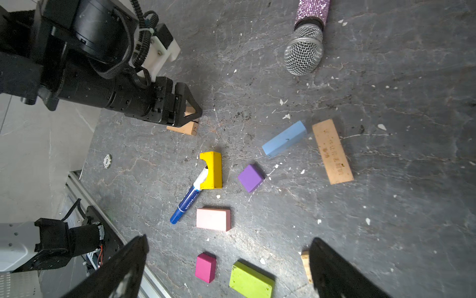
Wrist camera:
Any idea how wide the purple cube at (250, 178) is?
0.030 m

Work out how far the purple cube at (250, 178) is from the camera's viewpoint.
0.253 m

